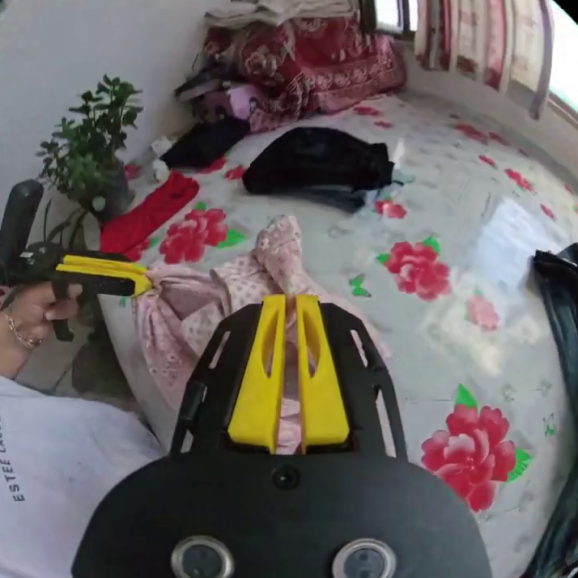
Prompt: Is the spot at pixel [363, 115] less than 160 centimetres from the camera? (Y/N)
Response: Y

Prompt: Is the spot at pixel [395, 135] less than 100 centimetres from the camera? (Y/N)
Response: Y

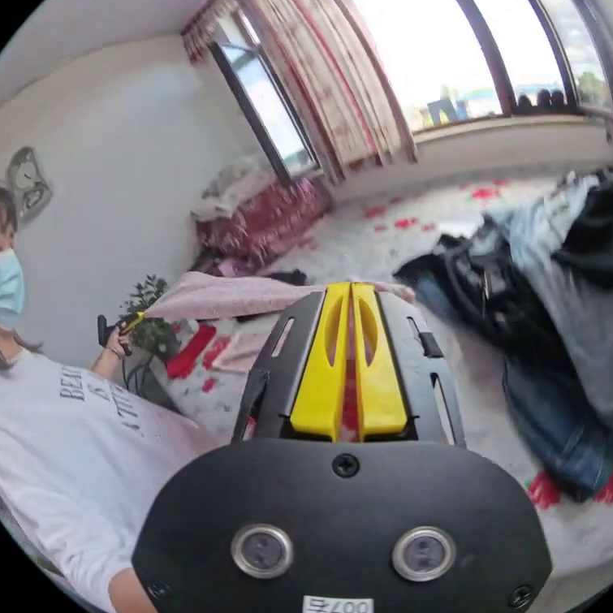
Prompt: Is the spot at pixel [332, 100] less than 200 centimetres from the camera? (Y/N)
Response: Y

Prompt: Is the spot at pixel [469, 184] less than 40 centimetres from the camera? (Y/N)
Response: N

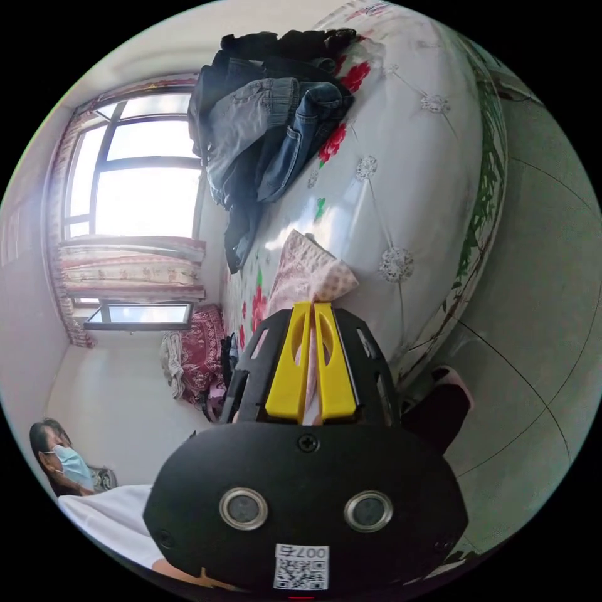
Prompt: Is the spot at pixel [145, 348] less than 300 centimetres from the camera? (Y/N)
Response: Y

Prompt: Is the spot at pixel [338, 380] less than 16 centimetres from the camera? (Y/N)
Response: Y

